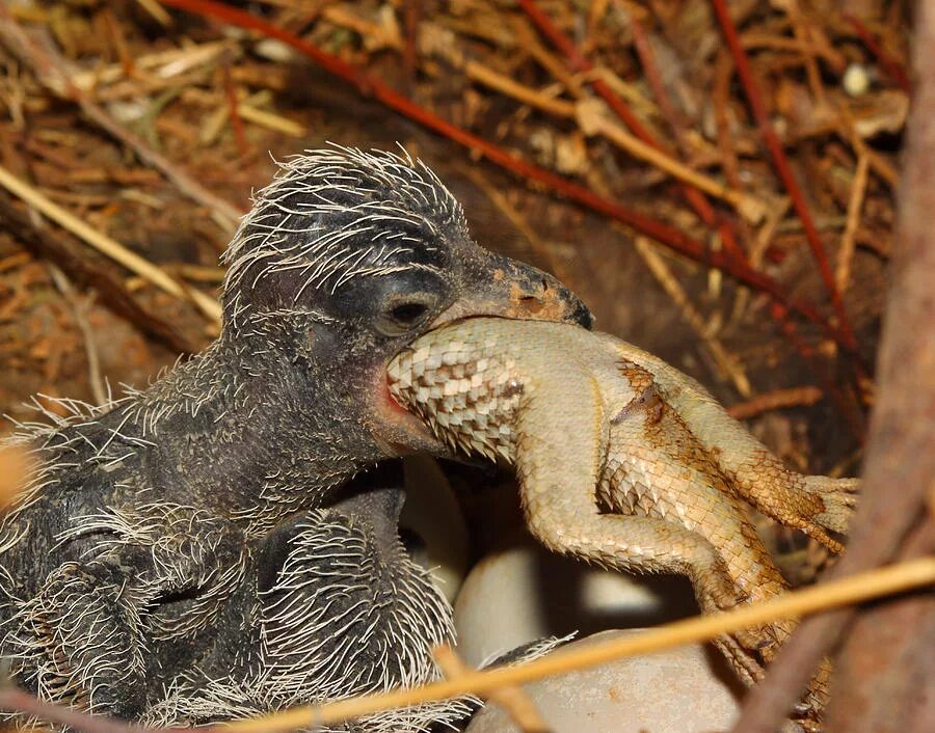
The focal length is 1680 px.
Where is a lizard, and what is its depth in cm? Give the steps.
Location: (623, 463)
Edge pixels: (420, 338), (827, 671)
Size in the image = sqrt((827 - 420)**2 + (671 - 338)**2) = 526 px
Physical size ~ 6.2 cm
Distance = focal length * physical size / size in the image = 1680 * 6.2 / 526 = 19.8 cm
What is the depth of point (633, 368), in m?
0.205
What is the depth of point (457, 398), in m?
0.200
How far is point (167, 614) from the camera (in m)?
0.217
